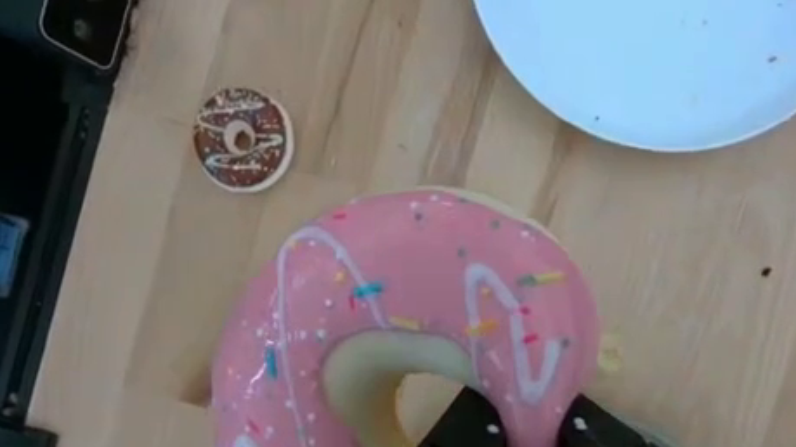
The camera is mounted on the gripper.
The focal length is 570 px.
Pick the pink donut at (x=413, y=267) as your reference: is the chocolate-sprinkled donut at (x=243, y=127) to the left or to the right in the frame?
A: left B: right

A

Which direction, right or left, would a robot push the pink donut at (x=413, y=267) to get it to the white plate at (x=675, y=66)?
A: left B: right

B

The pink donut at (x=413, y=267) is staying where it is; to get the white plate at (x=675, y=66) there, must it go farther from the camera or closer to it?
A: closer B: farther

A

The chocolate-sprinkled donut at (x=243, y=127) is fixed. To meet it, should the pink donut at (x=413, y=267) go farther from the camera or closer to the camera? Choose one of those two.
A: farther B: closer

A

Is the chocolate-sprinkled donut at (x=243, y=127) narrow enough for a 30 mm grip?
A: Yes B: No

B

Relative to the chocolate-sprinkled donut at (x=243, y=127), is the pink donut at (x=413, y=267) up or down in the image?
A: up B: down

B

